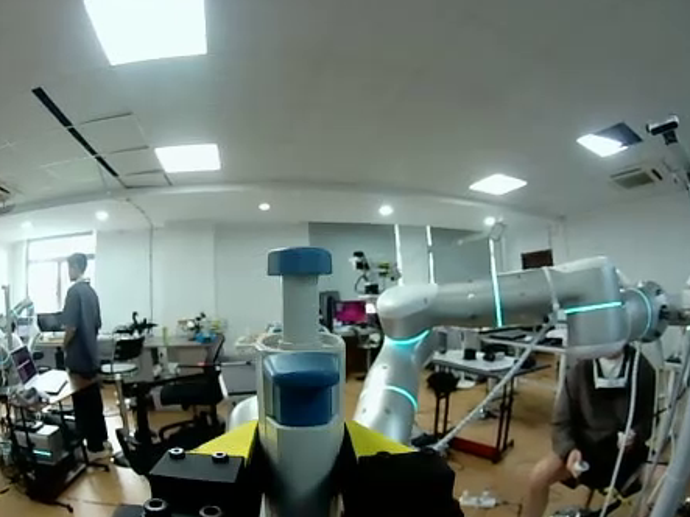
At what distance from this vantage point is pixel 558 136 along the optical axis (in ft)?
8.424

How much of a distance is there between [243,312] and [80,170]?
320.8 cm

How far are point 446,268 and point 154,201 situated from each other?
5.112 meters

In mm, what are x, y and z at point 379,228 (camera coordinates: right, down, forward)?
(636, -562, 6076)

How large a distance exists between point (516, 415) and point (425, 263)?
3663mm

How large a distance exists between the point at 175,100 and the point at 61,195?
2461 millimetres

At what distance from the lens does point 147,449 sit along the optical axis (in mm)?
1083

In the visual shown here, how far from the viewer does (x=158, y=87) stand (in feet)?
5.589

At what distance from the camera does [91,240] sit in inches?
167.94

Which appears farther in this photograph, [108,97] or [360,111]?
[360,111]

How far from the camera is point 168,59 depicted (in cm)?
148.0

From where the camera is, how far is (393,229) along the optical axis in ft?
20.250

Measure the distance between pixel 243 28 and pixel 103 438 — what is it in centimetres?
303.8

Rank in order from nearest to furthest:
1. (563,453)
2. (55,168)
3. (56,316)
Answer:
(563,453) < (55,168) < (56,316)

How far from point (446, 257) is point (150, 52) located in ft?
19.283

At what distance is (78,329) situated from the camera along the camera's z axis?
5.482 feet

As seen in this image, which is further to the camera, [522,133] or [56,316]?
[56,316]

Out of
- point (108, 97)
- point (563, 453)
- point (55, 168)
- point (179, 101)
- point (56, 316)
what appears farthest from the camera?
point (56, 316)

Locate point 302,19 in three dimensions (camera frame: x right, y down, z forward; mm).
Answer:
(-163, -1265, 1392)

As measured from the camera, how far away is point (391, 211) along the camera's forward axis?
5.130m

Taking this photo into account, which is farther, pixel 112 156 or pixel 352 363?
pixel 352 363

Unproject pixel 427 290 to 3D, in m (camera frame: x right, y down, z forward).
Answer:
(0.159, 0.058, 0.619)

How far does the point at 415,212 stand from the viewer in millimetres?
5252
